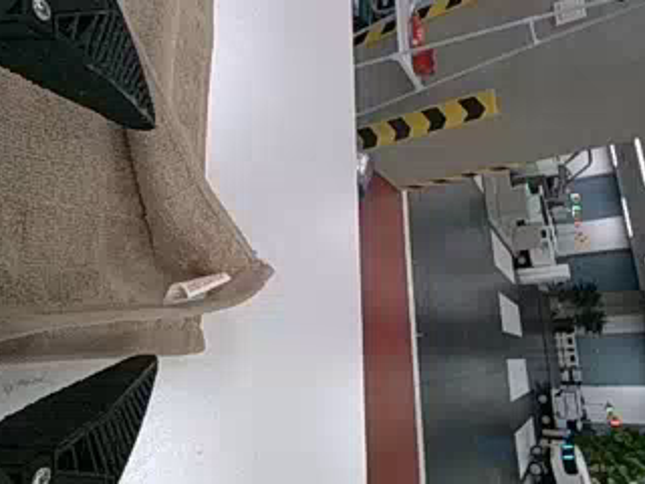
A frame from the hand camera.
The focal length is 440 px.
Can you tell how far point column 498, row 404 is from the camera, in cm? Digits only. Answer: 509
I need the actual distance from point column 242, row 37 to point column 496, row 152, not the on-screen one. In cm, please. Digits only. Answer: 241
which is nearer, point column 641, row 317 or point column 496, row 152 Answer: point column 496, row 152
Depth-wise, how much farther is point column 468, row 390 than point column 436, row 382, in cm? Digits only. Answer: 75
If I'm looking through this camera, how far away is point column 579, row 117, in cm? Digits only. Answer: 215
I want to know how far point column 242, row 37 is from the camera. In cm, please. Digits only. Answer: 36
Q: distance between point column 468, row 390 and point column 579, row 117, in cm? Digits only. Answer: 275
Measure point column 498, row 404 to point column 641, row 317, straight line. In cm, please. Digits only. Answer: 1054
